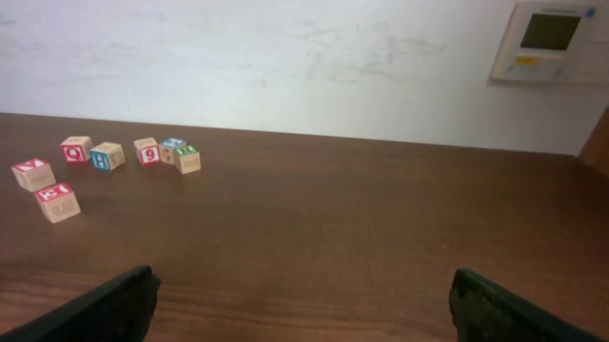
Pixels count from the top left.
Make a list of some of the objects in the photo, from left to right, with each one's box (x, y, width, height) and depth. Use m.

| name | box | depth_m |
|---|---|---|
| wooden alphabet block | [11, 159, 45, 33] | 0.396 |
| wooden alphabet block | [35, 183, 46, 40] | 0.351 |
| wooden alphabet block | [61, 137, 32, 26] | 0.465 |
| wooden alphabet block | [90, 142, 35, 29] | 0.449 |
| wooden alphabet block | [134, 138, 26, 28] | 0.476 |
| wooden alphabet block | [160, 138, 27, 26] | 0.477 |
| wooden alphabet block | [175, 146, 26, 28] | 0.463 |
| white wall thermostat | [492, 2, 105, 80] | 0.522 |

